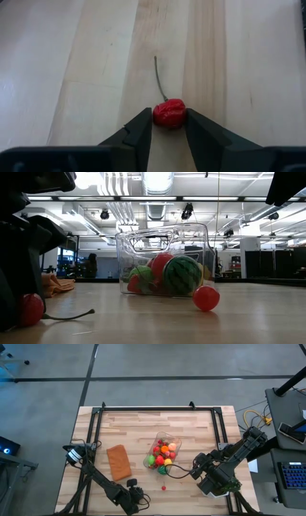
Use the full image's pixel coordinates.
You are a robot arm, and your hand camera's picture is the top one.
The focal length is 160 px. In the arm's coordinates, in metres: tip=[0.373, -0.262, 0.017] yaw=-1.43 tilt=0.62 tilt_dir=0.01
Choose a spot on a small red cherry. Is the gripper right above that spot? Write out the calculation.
Small red cherry: at (168, 113)
Going straight down, the gripper lands at: (168, 114)
Gap right in the image ≈ -0.001 m
Gap up in the image ≈ -0.001 m
Image right, in the arm's axes = (cos(yaw), sin(yaw)) = (cos(-1.43), sin(-1.43)) = (0.140, -0.990)
Image up, in the arm's axes = (-sin(yaw), cos(yaw)) = (0.990, 0.140)
Move = gap right × image right + gap up × image up = -0.001 × (0.140, -0.990) + (-0.001) × (0.990, 0.140) = (-0.001, 0.001) m
New position = tip + move = (0.373, -0.262) + (-0.001, 0.001) = (0.372, -0.261) m
Distance to move = √((-0.001)² + 0.001²) = 0.001 m
Lined up (within 0.02 m)? 0.001 < 0.02, so yes
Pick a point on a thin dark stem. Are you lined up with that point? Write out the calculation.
Thin dark stem: at (159, 81)
Going straight down, the gripper lands at: (168, 114)
Gap right in the image ≈ -0.006 m
Gap up in the image ≈ 0.024 m
Image right, in the arm's axes = (cos(yaw), sin(yaw)) = (cos(-1.43), sin(-1.43)) = (0.140, -0.990)
Image up, in the arm's axes = (-sin(yaw), cos(yaw)) = (0.990, 0.140)
Move = gap right × image right + gap up × image up = -0.006 × (0.140, -0.990) + 0.024 × (0.990, 0.140) = (0.023, 0.009) m
New position = tip + move = (0.373, -0.262) + (0.023, 0.009) = (0.396, -0.253) m
Distance to move = √(0.023² + 0.009²) = 0.025 m
Lined up (within 0.02 m)? 0.025 ≥ 0.02, so no
